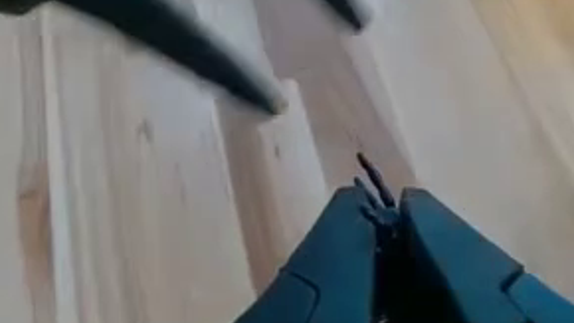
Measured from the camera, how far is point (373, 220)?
0.093m

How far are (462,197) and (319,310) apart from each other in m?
0.254

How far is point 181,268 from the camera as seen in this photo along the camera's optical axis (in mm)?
305

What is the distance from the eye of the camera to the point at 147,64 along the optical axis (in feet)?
1.170

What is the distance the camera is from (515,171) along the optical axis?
1.018 feet

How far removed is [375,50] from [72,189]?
17.2 cm

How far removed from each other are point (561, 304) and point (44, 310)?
0.909 ft

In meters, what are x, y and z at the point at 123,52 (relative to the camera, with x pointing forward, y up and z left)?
(0.361, 0.061, 0.090)

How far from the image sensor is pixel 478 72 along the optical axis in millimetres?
336

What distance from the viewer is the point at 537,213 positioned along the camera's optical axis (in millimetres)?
300

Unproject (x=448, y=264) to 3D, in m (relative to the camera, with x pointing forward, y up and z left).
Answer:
(0.077, -0.012, -0.019)

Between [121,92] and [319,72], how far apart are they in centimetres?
10.7

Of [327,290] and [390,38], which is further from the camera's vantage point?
[390,38]

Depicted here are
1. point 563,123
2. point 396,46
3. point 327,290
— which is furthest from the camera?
point 396,46

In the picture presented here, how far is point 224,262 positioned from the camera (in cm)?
30.4

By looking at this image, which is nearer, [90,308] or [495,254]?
[495,254]

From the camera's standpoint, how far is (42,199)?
32.7cm

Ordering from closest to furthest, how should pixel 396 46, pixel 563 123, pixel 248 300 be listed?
1. pixel 248 300
2. pixel 563 123
3. pixel 396 46

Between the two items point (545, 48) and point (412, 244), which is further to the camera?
point (545, 48)

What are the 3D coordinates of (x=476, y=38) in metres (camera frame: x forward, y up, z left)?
(0.346, 0.068, -0.105)

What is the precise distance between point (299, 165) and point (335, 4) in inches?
7.68

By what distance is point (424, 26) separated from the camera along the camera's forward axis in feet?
1.155

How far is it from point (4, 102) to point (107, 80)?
55 mm
